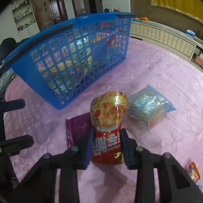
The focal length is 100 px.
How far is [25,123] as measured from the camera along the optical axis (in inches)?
6.16

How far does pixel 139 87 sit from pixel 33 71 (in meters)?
0.171

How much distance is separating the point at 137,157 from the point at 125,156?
0.010 meters

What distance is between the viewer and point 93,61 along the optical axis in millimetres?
147

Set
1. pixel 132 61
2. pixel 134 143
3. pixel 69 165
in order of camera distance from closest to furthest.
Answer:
pixel 69 165
pixel 134 143
pixel 132 61

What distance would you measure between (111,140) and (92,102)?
56 millimetres

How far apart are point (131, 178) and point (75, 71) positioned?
16.9cm

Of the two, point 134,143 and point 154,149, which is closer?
point 134,143

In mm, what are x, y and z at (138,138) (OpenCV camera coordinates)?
(51, 51, 117)

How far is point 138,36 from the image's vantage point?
115.6 centimetres

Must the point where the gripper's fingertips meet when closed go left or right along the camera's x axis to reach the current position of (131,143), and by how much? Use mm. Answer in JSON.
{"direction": "right", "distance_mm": 21}

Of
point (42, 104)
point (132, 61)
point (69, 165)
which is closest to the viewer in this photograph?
point (69, 165)

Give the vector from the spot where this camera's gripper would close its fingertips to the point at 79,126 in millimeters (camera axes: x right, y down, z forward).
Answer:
(-41, -6, 8)

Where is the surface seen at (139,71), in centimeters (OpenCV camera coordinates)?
(8.4, -6.9, 19.6)

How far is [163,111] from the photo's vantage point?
0.120 m

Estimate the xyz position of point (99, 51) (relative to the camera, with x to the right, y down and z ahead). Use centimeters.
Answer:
(-0.5, -8.1, 13.9)

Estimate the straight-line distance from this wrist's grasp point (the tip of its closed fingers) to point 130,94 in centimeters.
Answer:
7.9

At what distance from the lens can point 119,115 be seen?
0.109 metres

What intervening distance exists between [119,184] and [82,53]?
0.596 ft

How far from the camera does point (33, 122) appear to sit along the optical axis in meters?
0.154

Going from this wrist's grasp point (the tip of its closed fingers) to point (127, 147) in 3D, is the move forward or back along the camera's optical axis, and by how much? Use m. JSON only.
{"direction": "back", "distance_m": 0.048}

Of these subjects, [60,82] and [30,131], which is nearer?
[60,82]

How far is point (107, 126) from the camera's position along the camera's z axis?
104 mm

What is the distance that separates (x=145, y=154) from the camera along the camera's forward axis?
0.207 ft

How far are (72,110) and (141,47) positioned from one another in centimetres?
29.7

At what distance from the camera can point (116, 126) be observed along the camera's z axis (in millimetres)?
104
